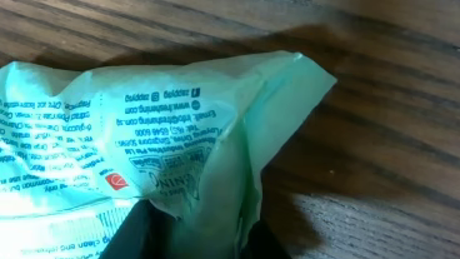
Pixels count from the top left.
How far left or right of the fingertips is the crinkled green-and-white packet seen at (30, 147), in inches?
1.7 inches to the left, roughly.
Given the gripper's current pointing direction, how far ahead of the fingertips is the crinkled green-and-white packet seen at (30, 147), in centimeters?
About 0.9 centimeters, forward only.
